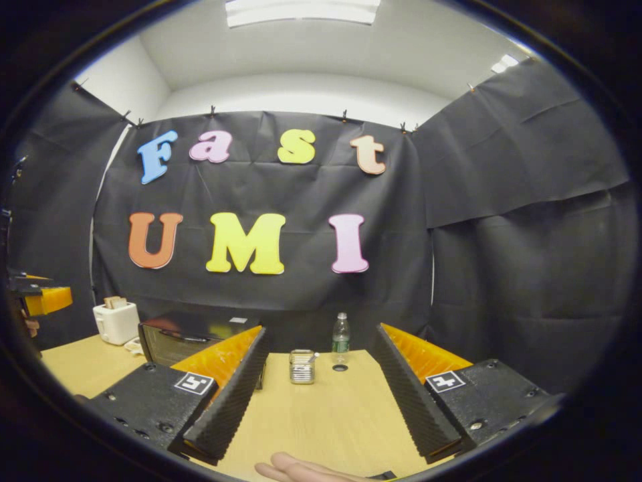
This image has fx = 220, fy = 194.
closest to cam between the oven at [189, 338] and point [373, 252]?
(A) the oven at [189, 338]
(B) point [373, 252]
(A)
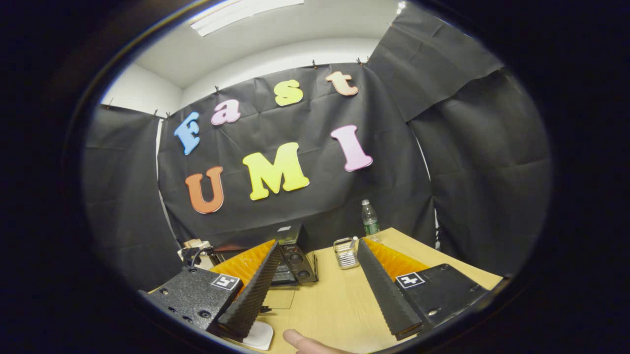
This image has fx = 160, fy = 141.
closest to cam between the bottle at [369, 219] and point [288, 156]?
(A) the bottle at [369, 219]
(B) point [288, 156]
(A)
